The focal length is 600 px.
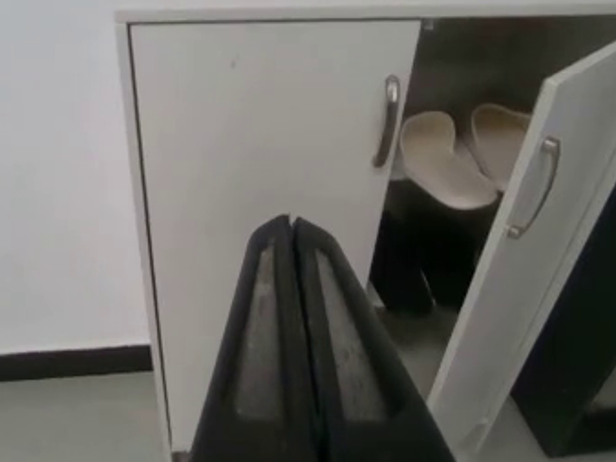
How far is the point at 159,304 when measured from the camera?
2.031 feet

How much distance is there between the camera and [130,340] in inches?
40.90

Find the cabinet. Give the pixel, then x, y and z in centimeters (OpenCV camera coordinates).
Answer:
(264, 145), at (-4.1, -7.6, 54.1)

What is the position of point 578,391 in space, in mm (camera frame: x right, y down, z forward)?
(407, 246, 947)

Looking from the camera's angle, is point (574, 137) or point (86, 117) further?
point (86, 117)

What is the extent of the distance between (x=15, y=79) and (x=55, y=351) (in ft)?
1.636

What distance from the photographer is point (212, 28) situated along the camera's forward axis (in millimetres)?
465

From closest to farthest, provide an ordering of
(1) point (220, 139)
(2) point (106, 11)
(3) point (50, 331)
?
(1) point (220, 139), (2) point (106, 11), (3) point (50, 331)

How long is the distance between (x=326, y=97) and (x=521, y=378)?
764 millimetres

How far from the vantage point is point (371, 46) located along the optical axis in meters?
0.510

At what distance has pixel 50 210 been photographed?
2.777ft

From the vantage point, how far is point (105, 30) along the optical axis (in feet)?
2.329

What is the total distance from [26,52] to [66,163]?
0.157m

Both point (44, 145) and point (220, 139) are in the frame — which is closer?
point (220, 139)

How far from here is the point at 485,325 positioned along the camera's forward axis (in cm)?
64.5

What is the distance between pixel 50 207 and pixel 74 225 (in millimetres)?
45

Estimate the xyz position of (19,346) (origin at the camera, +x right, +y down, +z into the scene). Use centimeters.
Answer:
(-50.3, 20.0, 99.0)

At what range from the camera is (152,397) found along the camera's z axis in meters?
1.046
